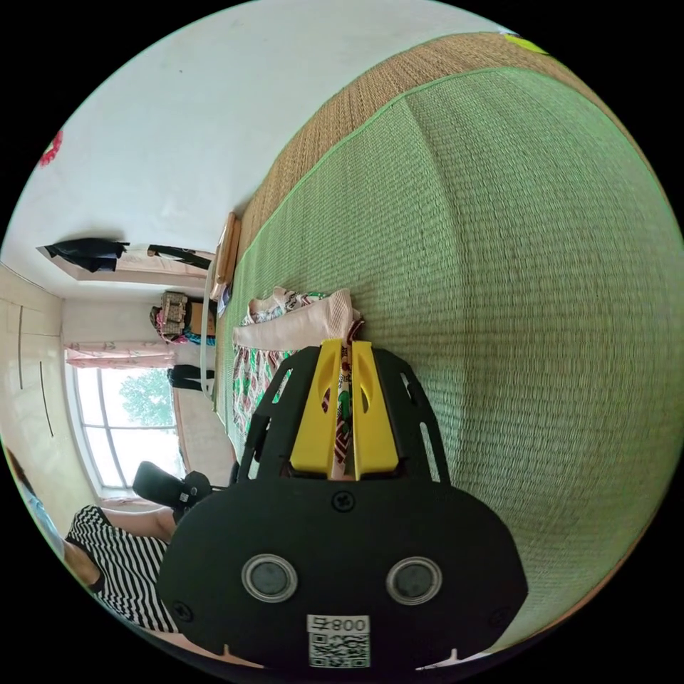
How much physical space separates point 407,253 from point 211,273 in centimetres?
118.9

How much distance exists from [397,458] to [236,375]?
1.981ft

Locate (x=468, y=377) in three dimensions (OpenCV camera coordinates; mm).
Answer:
(77, 19, 110)

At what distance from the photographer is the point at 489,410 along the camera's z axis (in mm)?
98

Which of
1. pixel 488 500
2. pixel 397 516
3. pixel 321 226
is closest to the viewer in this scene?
pixel 397 516

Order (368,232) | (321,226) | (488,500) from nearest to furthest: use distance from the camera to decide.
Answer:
1. (488,500)
2. (368,232)
3. (321,226)

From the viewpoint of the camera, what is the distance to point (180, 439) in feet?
7.540

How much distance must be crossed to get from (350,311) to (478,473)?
16.4 cm

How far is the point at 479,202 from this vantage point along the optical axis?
0.096 metres

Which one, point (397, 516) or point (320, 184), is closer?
point (397, 516)

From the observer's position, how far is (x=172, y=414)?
7.508 ft

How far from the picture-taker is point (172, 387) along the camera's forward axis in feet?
7.395

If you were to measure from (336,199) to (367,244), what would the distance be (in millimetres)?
104

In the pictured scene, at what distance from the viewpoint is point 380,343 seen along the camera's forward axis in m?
0.167

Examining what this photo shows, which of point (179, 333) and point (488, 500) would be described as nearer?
point (488, 500)

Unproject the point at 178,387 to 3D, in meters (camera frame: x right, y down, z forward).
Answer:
(-2.389, 0.580, 2.264)

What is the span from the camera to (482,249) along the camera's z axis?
0.100 m

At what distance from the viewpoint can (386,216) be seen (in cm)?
16.1

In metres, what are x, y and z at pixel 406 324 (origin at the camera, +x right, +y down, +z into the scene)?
(0.047, -0.017, 0.147)

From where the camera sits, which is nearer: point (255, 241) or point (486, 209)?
point (486, 209)

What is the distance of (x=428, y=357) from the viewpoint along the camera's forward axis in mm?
132

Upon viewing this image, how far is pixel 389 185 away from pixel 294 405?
0.207 metres

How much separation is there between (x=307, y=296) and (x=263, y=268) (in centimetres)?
23.4
